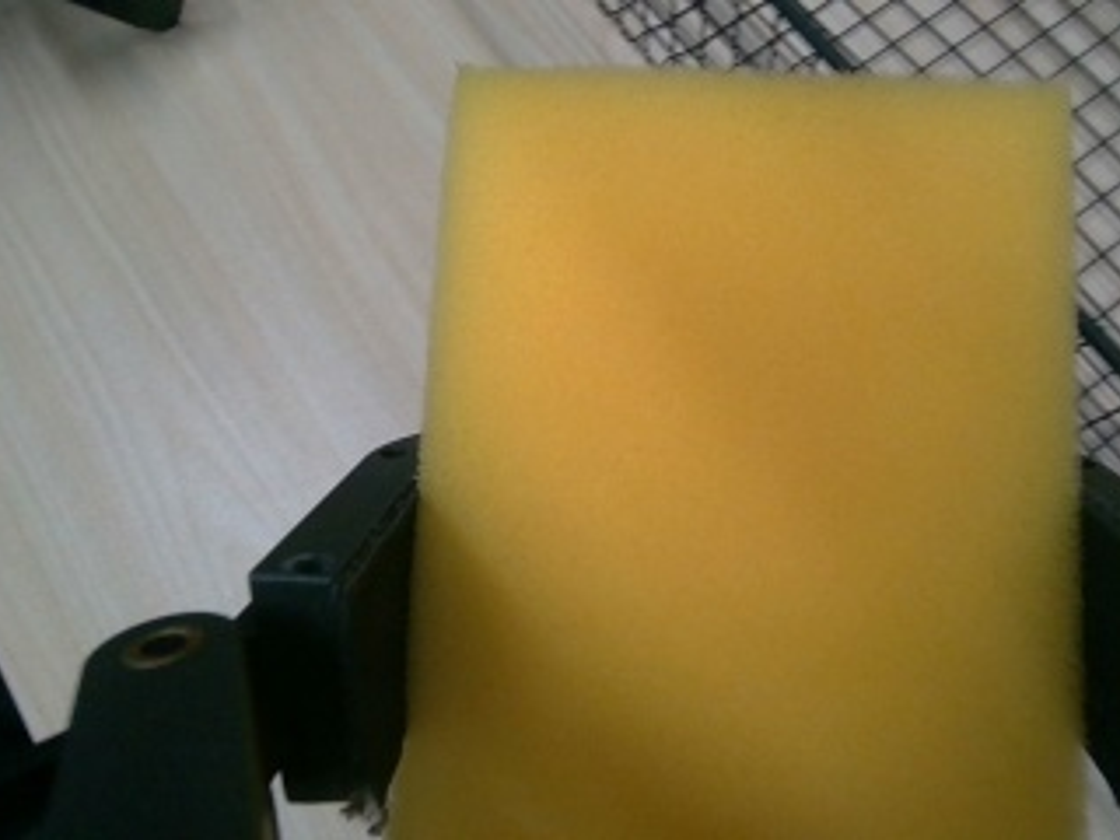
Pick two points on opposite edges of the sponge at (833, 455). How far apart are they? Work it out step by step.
True size ≈ 6.1 cm
Opposite edges: (425, 455), (1076, 455)
Size in the image = 1076 - 425 = 651 px
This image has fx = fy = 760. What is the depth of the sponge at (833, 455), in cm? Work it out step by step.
Distance from the camera = focal length · true size / size in the image = 760 · 6.1 / 651 = 7.1 cm
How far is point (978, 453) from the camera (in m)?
0.07
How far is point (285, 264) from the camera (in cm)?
23.5
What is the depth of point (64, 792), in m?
0.05
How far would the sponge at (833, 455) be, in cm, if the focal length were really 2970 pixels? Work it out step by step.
Distance from the camera = focal length · true size / size in the image = 2970 · 6.1 / 651 = 27.8 cm
